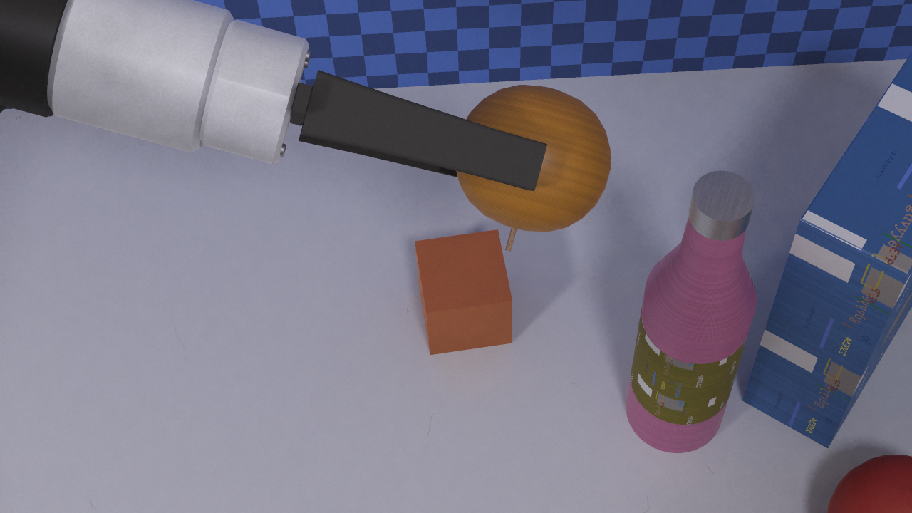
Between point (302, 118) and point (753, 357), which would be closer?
point (302, 118)

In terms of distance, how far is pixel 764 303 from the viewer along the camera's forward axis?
909 millimetres

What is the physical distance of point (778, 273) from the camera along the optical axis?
921 mm

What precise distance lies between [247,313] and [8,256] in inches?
6.83

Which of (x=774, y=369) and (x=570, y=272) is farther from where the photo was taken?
(x=570, y=272)

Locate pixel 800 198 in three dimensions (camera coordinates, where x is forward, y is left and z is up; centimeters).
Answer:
(95.3, -23.6, 4.0)

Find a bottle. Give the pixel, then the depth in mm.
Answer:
(695, 321), 729 mm

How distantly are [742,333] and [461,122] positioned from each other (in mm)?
266

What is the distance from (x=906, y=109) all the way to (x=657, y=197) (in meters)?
0.245

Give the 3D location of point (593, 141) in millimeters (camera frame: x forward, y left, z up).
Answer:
(578, -57, 48)

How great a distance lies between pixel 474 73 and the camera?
1.006 m

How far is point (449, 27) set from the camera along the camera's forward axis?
0.964m

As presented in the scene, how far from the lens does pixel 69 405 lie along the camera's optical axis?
0.883 metres

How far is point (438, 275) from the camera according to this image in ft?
2.837

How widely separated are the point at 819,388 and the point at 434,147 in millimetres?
361

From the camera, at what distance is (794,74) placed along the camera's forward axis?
1.012 m

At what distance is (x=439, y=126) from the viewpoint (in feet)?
1.791

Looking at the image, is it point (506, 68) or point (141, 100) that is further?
point (506, 68)
